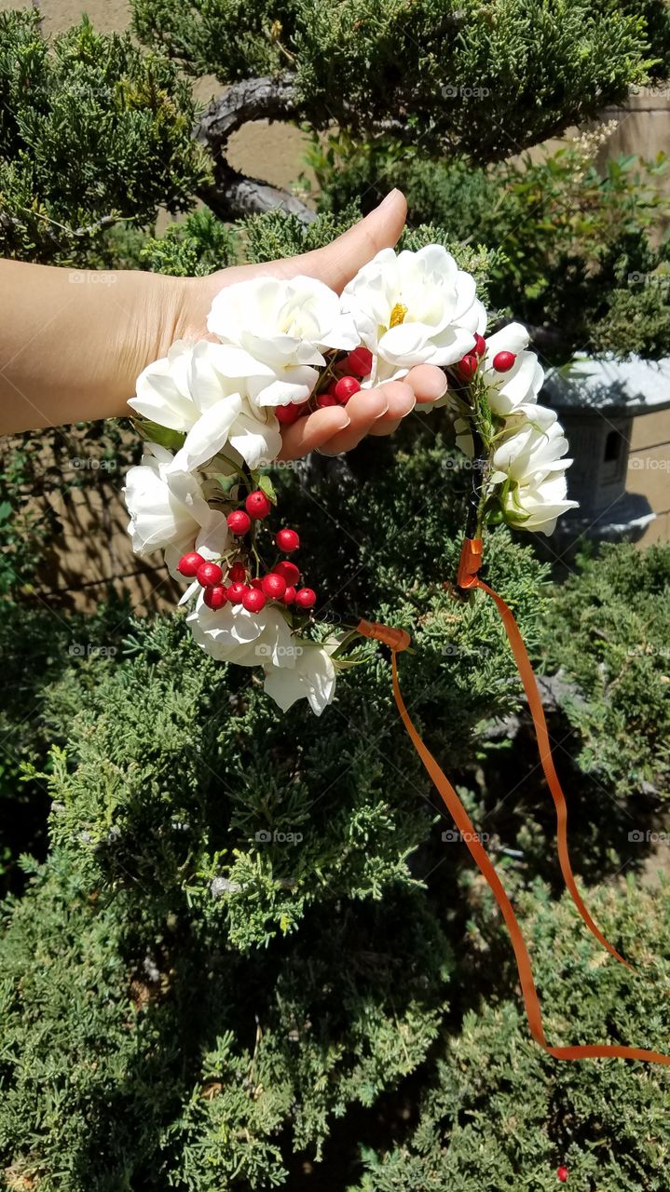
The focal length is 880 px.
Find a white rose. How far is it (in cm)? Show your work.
Pixel: (209, 404)
Edge pixels: (150, 364), (278, 452)
Apparent span = sqrt((278 - 150)^2 + (452 - 364)^2) = 155 px
True span ≈ 6.3 cm
Depth = focal length * true span / apparent span = 880 * 6.3 / 155 = 35.8 cm
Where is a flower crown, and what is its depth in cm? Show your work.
Pixel: (289, 384)
Edge pixels: (167, 562), (482, 309)
Apparent span = sqrt((482 - 167)^2 + (562 - 309)^2) = 404 px
True span ≈ 17.3 cm
Depth = focal length * true span / apparent span = 880 * 17.3 / 404 = 37.7 cm
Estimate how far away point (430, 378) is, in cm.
37.7
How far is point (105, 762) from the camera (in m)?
0.51
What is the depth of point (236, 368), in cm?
34.7
